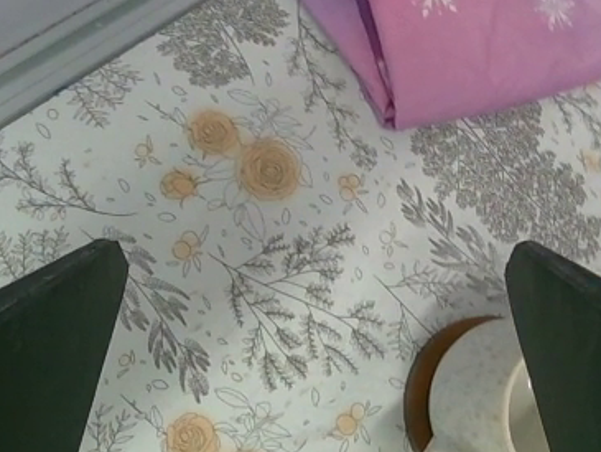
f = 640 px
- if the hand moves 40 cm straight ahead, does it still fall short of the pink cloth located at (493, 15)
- no
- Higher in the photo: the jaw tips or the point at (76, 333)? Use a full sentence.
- In the photo, the jaw tips appear higher than the point at (76, 333).
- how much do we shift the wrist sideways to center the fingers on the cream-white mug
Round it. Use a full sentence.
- The side offset from the fingertips to the cream-white mug works out to 8 cm right.
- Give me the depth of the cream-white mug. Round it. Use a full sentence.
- The camera is separated from the cream-white mug by 30 cm.
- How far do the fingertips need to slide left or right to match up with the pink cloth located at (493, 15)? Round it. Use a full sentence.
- Seen from the wrist camera, the pink cloth located at (493, 15) is offset from the fingertips by 11 cm right.
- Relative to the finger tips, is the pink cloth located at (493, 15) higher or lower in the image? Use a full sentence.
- In the image, the pink cloth located at (493, 15) appears higher than the finger tips.
